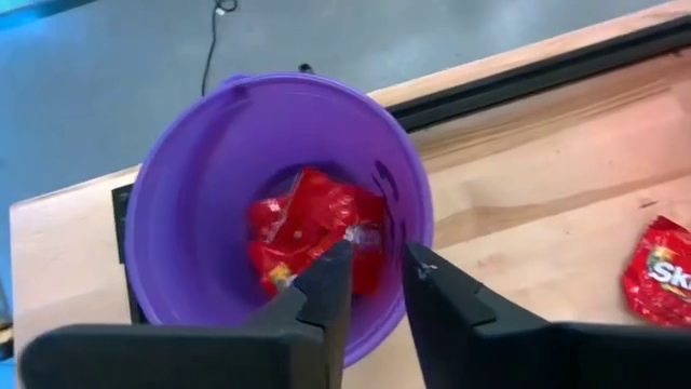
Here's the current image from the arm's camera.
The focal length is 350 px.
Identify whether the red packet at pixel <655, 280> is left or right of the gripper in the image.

Right

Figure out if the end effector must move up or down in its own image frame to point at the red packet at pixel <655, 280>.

Down

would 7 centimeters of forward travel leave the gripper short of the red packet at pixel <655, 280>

Yep

